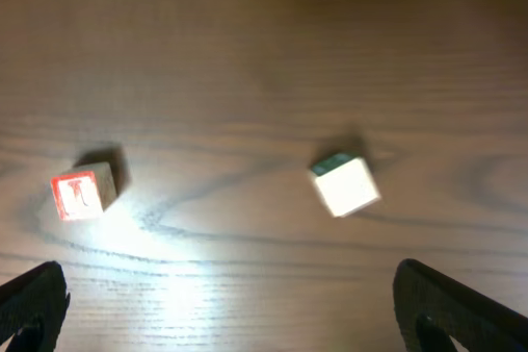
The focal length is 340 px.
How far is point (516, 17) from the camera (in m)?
0.224
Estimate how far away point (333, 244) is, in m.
0.255
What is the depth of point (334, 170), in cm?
21.3
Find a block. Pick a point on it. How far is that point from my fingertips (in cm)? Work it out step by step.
Where the fingertips would meet: pixel (223, 287), depth ≈ 9.5 cm
Block: pixel (83, 189), depth ≈ 22.0 cm
Forward = object depth − fingertip depth = 22.0 − 9.5 = 12.5 cm
Right of the fingertips ≈ -9.2 cm
Down from the fingertips ≈ -1.8 cm
Total distance = √(forward² + right² + down²) = √(12.5² + (-9.2)² + (-1.8)²) = 15.6 cm
